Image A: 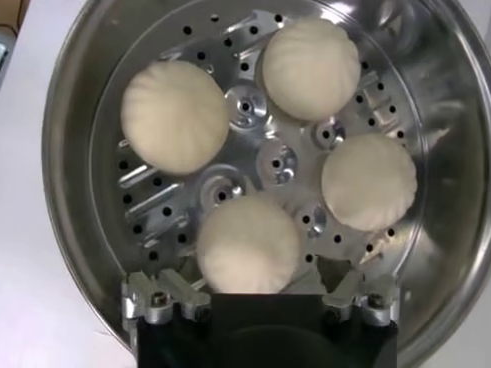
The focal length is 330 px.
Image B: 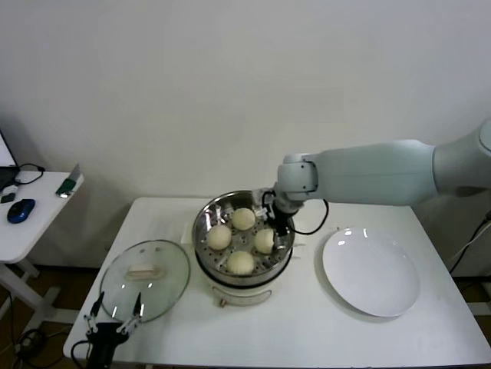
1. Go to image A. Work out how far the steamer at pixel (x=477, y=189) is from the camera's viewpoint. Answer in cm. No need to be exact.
24
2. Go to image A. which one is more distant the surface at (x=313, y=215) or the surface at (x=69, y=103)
surface at (x=313, y=215)
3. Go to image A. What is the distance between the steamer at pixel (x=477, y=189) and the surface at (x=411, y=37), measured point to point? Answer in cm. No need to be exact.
13
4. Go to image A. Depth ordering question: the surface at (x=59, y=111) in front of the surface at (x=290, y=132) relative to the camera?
Yes.
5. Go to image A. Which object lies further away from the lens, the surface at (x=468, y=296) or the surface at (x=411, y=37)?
surface at (x=411, y=37)
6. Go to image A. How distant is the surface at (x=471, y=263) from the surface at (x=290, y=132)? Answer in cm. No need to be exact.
16
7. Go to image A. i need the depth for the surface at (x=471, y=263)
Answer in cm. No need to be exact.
22
